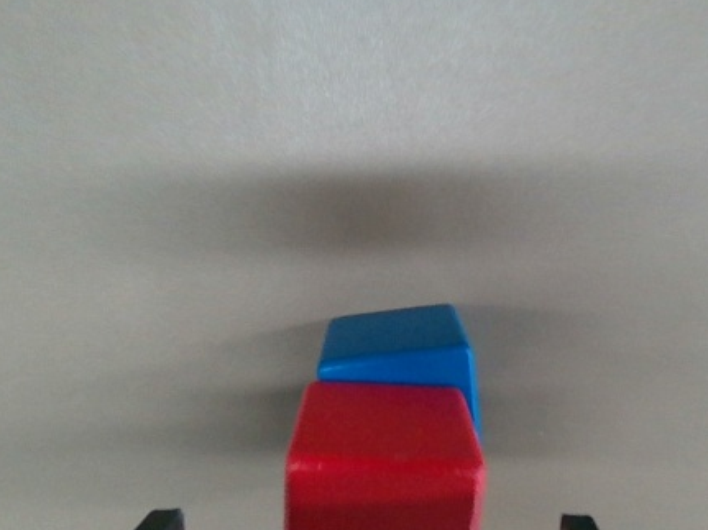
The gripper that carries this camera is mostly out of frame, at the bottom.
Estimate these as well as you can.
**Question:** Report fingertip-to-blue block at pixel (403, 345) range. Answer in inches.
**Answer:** 2.5 in

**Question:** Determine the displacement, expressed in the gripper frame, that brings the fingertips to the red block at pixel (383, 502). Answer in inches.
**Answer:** 0.1 in to the right; 0.4 in up; 0.3 in back

